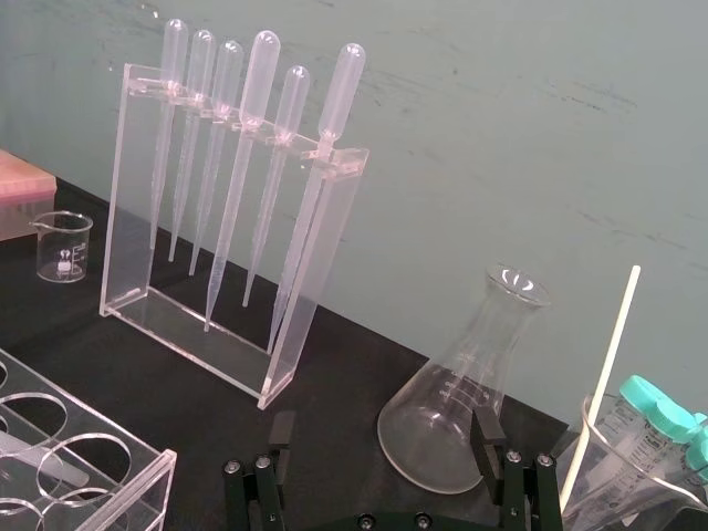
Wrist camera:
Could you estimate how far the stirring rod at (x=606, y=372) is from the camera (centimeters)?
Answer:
28.5 cm.
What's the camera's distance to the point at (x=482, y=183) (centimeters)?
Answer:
61.4 cm.
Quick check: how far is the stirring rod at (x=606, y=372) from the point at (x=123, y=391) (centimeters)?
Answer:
31.8 cm.
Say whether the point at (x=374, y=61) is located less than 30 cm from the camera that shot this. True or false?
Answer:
False.
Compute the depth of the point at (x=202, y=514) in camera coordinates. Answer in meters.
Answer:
0.231 m.
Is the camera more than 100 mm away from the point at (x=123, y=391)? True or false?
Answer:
True.
